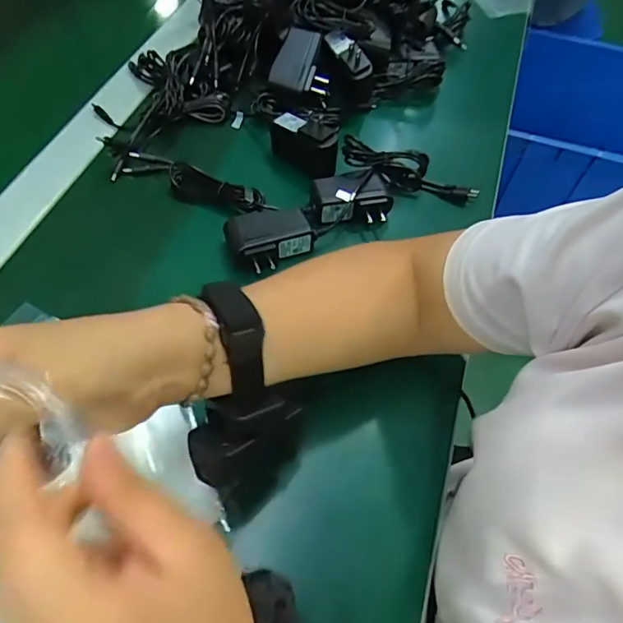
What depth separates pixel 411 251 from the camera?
35.2 cm

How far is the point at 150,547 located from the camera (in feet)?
0.55

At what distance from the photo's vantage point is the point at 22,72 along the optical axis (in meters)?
1.59

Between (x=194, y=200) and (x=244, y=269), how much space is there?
10.1 cm

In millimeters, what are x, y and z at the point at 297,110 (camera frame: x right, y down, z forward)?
(-16, -217, 548)

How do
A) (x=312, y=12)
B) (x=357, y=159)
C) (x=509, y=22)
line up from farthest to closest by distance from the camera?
(x=509, y=22)
(x=312, y=12)
(x=357, y=159)

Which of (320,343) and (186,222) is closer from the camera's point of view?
(320,343)

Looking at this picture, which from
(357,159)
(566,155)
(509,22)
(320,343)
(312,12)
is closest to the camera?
(320,343)

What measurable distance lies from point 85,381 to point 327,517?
22.6 centimetres

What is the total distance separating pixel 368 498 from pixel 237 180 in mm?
335

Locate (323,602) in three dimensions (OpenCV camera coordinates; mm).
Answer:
(8, 204, 356)

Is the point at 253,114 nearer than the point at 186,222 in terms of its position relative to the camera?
No

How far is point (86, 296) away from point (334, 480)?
300mm

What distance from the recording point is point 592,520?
20.7 cm

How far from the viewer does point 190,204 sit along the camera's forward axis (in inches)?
19.27

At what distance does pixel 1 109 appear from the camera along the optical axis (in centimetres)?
167.4

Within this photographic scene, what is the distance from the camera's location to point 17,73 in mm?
1587

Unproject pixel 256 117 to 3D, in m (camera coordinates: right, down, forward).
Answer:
(-0.059, -0.209, 0.547)

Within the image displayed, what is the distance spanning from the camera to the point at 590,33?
47.15 inches

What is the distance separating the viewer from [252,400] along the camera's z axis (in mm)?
282

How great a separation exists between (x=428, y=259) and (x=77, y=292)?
341mm
